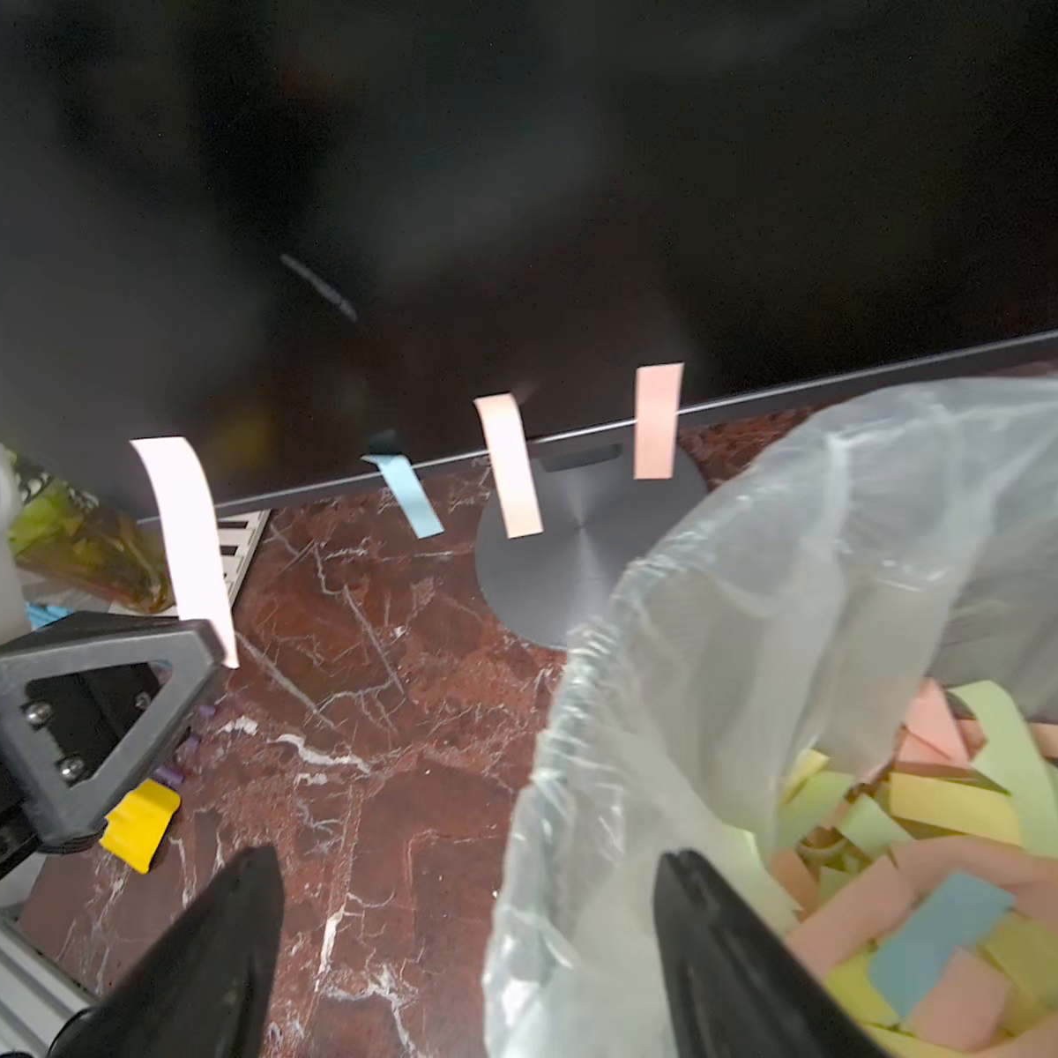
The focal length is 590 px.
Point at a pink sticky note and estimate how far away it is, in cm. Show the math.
Pixel: (496, 409)
Edges: (493, 395), (528, 534)
Span in pixels = sqrt((528 - 493)^2 + (534 - 395)^2) = 143 px
Physical span: about 7.2 cm
Distance = focal length * physical span / span in pixels = 590 * 7.2 / 143 = 29.7 cm
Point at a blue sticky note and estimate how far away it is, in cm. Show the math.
Pixel: (961, 912)
Edges: (880, 994), (988, 884)
Span in pixels = sqrt((988 - 880)^2 + (994 - 884)^2) = 154 px
Physical span: about 6.3 cm
Distance = focal length * physical span / span in pixels = 590 * 6.3 / 154 = 24.1 cm
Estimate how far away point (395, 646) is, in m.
0.546
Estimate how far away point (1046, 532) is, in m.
0.167
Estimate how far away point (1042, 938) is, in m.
0.240
